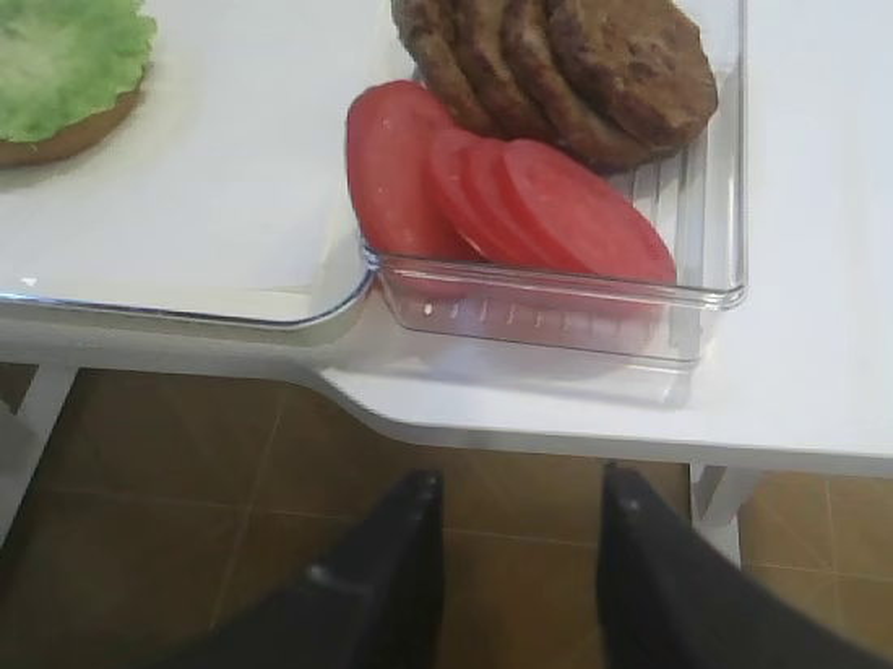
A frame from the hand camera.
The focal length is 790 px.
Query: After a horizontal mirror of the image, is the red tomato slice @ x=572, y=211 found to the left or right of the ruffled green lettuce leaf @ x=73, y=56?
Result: left
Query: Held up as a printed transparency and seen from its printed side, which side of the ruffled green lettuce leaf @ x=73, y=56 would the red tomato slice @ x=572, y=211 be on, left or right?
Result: right
